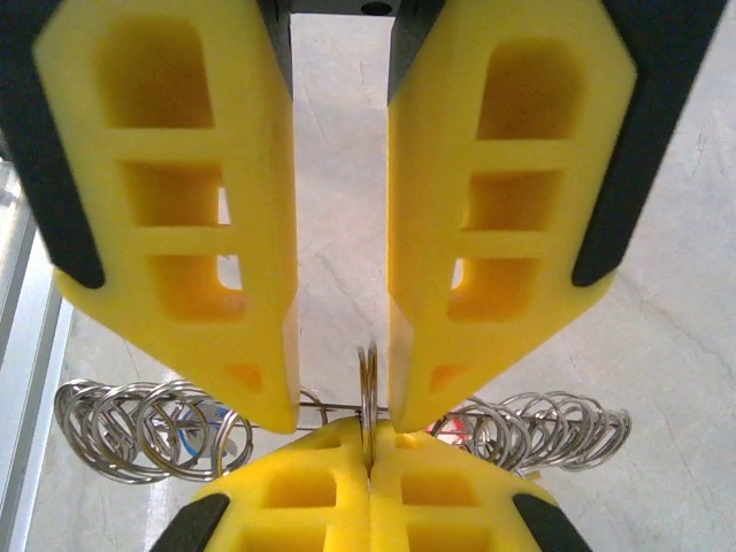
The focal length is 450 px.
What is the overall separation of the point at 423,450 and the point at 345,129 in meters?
0.33

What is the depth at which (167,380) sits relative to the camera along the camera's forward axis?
0.29 metres

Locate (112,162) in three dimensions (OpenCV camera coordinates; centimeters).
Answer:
(-2.6, -1.2, 4.6)

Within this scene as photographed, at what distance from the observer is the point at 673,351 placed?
0.985 feet

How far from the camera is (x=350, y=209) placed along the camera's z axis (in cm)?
34.1

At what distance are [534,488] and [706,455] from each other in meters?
0.29

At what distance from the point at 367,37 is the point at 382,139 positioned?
12.3 centimetres

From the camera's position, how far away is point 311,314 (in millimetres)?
307

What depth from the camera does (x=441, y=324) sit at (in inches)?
2.34

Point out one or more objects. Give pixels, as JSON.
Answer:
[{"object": "blue tag", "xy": [197, 437]}, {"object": "keyring", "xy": [368, 377]}]

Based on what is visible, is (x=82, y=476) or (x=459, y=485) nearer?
(x=459, y=485)

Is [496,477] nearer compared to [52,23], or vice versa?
[52,23]

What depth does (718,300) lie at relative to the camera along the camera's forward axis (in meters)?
0.32

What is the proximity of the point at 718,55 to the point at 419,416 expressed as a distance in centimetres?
52.8

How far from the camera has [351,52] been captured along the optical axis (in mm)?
411

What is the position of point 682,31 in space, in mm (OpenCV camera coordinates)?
(31, -24, 44)

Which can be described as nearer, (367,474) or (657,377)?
(367,474)

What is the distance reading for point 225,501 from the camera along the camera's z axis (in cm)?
6.2
